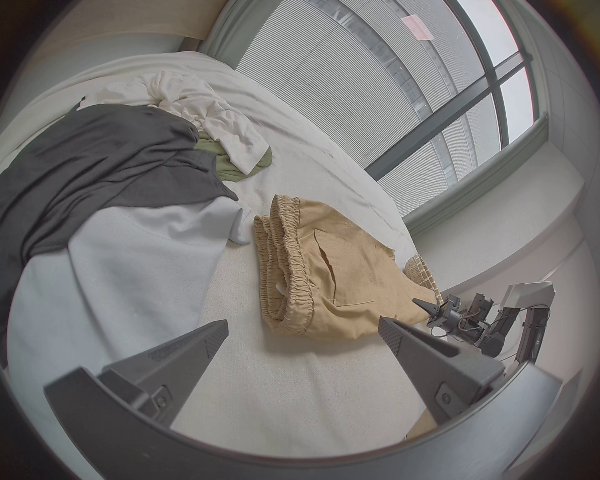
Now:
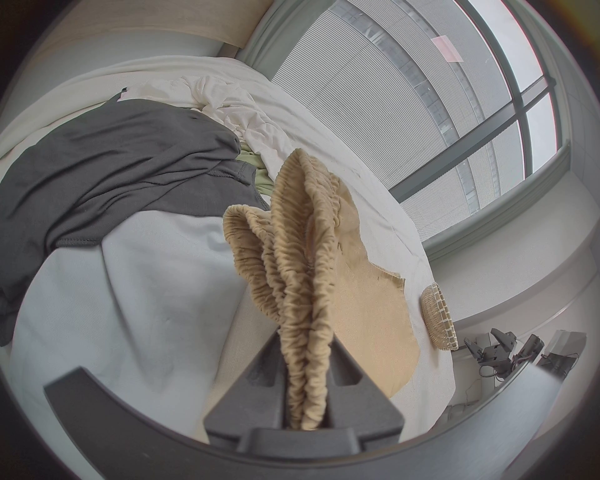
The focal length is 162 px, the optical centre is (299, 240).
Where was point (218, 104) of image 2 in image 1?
[174, 97]
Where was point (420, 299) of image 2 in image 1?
[404, 270]
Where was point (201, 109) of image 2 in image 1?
[157, 104]
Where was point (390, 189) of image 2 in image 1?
[366, 168]
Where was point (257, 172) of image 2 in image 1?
[217, 158]
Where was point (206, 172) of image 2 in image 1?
[162, 163]
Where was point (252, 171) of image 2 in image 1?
[212, 158]
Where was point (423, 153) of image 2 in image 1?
[396, 130]
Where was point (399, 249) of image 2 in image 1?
[378, 225]
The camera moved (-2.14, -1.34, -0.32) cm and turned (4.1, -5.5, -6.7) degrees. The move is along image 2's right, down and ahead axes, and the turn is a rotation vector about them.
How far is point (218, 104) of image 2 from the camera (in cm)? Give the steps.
Same point in image 1: (174, 97)
Lens distortion: too large to triangulate
Estimated depth ≈ 19.0 cm
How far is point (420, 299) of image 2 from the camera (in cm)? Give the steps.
Same point in image 1: (404, 270)
Lens distortion: too large to triangulate
Estimated depth ≈ 49.1 cm
